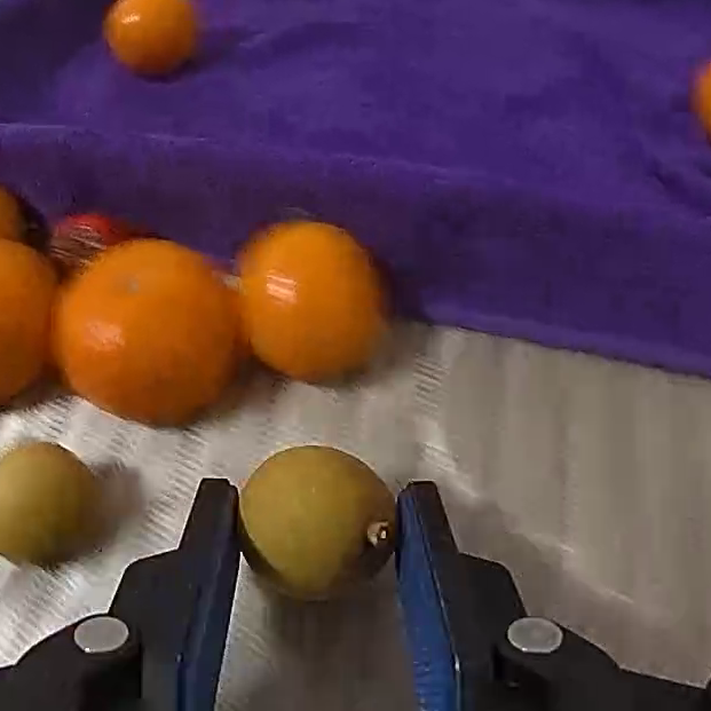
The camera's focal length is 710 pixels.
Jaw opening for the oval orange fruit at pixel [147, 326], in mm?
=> I'd estimate 39 mm.
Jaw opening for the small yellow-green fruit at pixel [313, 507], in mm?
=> I'd estimate 23 mm.
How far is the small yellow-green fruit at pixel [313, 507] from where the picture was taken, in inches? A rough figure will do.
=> It's 4 in away.
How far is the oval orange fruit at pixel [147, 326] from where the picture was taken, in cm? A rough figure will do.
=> Approximately 14 cm.
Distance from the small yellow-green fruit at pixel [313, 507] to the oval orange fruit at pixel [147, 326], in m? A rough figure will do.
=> I'd say 0.05 m.
